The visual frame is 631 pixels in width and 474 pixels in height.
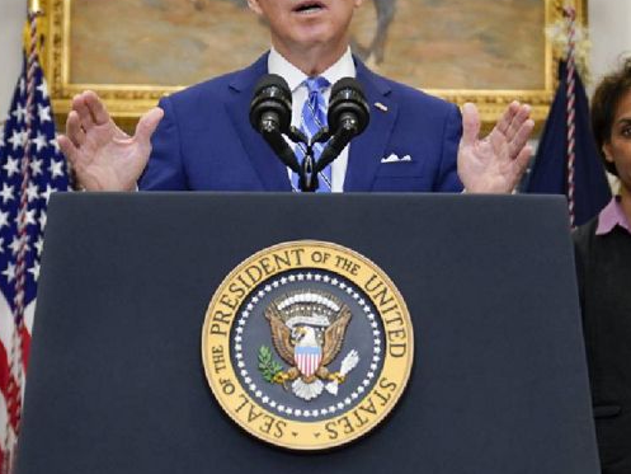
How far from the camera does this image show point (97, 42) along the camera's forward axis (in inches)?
210

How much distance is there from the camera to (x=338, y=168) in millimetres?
2531

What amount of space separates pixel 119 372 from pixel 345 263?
260 mm

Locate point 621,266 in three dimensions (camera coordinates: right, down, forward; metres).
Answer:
(0.69, 0.07, 3.80)

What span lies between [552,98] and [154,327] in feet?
11.7

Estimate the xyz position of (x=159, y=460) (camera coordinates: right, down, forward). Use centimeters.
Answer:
(-16, 23, 173)

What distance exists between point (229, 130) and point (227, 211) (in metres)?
0.74

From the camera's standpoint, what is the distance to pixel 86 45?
5.33 m

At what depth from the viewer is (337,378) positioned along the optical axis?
5.76ft

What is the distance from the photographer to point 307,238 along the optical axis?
1805mm

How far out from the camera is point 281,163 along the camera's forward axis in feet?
8.21

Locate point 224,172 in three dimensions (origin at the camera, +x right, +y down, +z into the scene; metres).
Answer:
(-0.13, -0.10, 2.50)

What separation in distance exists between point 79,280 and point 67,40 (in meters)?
3.60

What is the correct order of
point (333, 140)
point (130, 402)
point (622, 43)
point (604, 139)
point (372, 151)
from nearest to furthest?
point (130, 402) → point (333, 140) → point (372, 151) → point (604, 139) → point (622, 43)

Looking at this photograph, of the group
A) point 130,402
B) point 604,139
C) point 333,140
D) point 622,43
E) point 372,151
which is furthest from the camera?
point 622,43

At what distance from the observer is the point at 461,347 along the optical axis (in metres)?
1.78

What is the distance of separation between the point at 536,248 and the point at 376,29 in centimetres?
360

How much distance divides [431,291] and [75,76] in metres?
3.66

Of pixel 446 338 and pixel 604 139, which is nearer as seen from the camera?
pixel 446 338

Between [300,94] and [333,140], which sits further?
[300,94]

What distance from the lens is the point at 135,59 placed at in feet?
17.5

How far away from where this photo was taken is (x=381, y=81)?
2649mm

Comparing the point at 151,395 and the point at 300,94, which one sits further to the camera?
the point at 300,94
